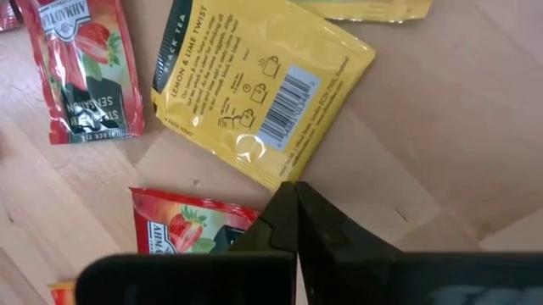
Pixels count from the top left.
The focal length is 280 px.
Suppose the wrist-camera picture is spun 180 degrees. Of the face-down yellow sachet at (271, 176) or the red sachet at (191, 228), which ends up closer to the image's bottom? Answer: the face-down yellow sachet
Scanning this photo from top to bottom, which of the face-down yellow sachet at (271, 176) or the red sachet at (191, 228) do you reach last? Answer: the red sachet
